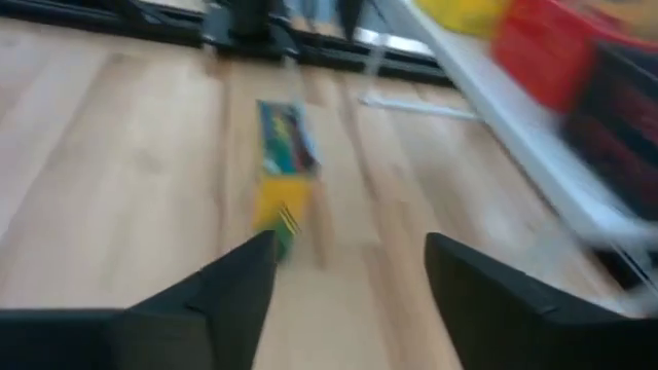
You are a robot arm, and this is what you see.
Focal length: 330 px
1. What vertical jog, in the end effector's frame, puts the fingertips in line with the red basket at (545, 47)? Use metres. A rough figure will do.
It's 0.07 m up.
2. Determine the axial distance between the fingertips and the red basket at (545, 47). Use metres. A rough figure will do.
0.16 m.
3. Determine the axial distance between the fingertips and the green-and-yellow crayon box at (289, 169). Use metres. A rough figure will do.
0.08 m.
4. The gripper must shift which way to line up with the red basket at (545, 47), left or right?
right
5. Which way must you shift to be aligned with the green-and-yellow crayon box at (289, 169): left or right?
I'd say left.
